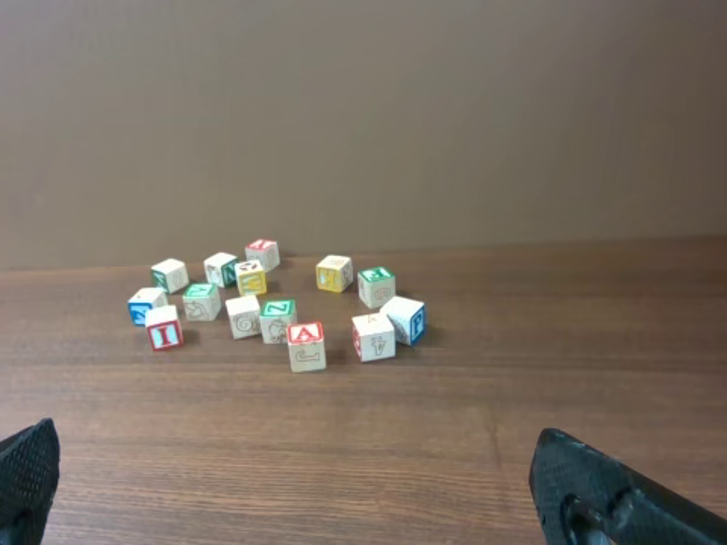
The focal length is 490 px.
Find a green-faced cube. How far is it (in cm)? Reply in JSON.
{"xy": [376, 279], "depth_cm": 49.7}
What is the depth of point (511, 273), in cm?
53.6
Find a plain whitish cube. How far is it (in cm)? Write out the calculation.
Location: (376, 342)
Opposite edges: (372, 314), (375, 359)
Size in pixels = √((375 - 372)² + (359 - 314)²) = 45 px
Actual size ≈ 3.9 cm
Depth = focal length × actual size / size in pixels = 490 × 3.9 / 45 = 42.5 cm
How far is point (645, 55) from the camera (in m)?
0.494
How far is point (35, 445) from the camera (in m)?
0.087
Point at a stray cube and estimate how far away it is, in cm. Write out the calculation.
Location: (402, 309)
Opposite edges: (397, 297), (419, 338)
Size in pixels = √((419 - 397)² + (338 - 297)²) = 47 px
Actual size ≈ 4.2 cm
Depth = focal length × actual size / size in pixels = 490 × 4.2 / 47 = 43.8 cm
